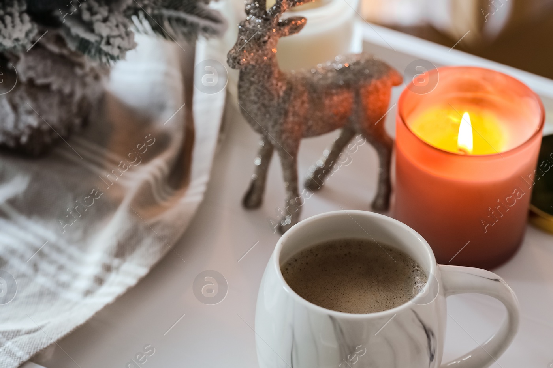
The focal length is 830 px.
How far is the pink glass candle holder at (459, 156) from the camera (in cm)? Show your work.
Endpoints: (470, 66), (472, 267)
Actual span ≈ 15.6 cm
Apparent span = √((472 − 470)² + (267 − 66)²) = 201 px
Distance = focal length × actual span / apparent span = 830 × 15.6 / 201 = 64.4 cm
